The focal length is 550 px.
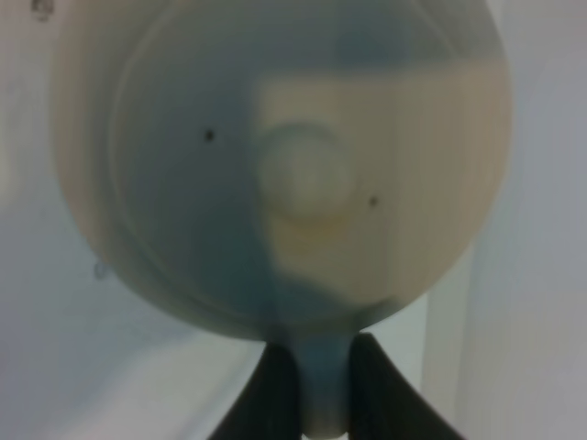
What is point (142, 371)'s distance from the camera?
0.19 m

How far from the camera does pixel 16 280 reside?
0.15 metres

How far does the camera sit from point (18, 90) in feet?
0.45

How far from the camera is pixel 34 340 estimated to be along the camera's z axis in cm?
15.7

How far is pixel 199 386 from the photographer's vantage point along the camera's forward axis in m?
0.21

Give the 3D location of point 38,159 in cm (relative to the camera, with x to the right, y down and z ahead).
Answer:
(-6.5, -1.6, 14.4)

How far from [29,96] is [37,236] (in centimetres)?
3.6

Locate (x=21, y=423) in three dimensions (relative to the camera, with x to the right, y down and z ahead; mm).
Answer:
(-78, 58, 161)

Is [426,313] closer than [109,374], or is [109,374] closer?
[109,374]

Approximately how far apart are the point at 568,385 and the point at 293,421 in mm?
370

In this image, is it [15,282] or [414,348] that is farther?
[414,348]

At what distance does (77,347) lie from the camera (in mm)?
167

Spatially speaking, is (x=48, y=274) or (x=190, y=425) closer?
(x=48, y=274)

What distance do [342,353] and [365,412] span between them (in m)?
0.02

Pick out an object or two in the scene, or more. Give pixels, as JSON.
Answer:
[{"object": "teapot", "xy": [293, 175]}]

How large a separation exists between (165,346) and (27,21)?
10.9cm

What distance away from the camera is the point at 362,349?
108 millimetres

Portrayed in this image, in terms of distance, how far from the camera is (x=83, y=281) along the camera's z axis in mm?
162
